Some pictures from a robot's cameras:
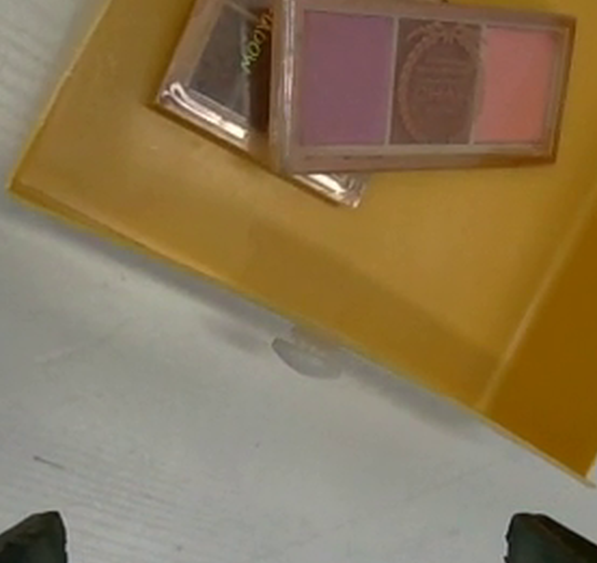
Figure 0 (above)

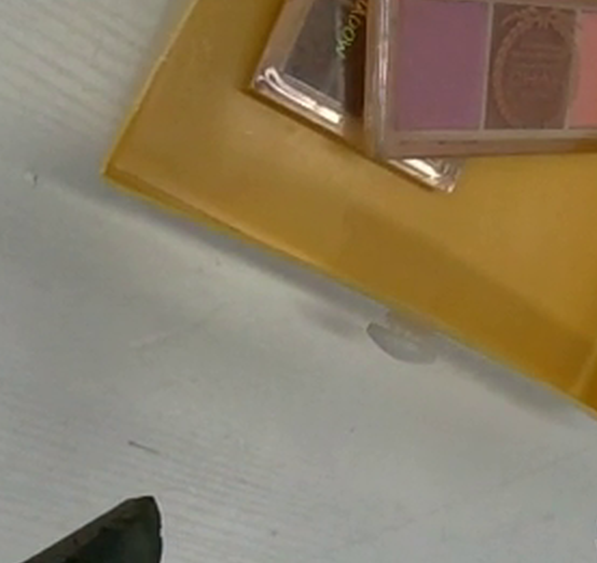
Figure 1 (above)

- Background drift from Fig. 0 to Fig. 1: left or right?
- Right
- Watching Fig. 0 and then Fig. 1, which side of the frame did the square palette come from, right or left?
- Left
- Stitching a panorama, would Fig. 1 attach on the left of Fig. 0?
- Yes
